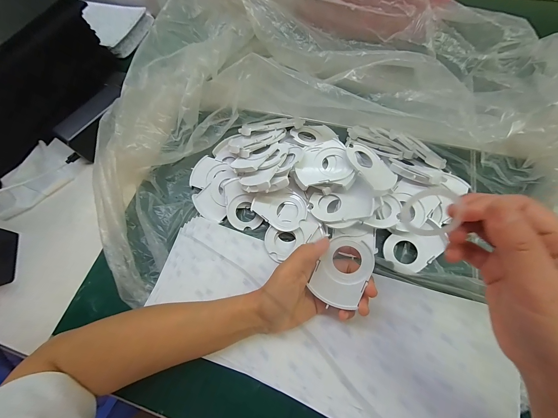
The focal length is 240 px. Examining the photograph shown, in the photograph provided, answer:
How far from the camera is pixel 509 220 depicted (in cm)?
14.2

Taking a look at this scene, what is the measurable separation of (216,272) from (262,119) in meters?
0.264

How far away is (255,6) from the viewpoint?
355mm

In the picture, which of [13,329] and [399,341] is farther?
[13,329]

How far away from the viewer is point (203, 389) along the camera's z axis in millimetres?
429

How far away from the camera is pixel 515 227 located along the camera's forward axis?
0.141 m

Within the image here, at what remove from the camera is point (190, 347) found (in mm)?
252

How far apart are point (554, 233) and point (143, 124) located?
0.438m

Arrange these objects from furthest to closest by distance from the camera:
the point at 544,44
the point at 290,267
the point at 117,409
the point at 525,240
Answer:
the point at 117,409 > the point at 544,44 > the point at 290,267 > the point at 525,240

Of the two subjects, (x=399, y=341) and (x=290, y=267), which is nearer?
(x=290, y=267)

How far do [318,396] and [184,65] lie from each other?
1.525 feet

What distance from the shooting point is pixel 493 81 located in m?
0.334

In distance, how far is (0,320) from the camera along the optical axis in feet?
0.994

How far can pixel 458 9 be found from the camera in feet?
1.087

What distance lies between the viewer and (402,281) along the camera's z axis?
0.953 feet

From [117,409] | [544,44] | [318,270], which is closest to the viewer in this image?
[318,270]

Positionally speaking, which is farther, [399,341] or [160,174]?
[160,174]

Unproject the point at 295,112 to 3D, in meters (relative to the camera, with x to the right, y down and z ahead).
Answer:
(0.029, -0.164, 0.401)

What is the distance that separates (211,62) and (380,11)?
252 millimetres

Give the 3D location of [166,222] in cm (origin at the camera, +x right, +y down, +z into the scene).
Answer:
(-16.2, 1.9, 33.8)

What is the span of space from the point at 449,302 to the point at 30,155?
66.7 cm

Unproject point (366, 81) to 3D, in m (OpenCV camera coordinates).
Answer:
(0.115, -0.166, 0.308)

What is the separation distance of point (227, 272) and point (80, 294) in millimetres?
200
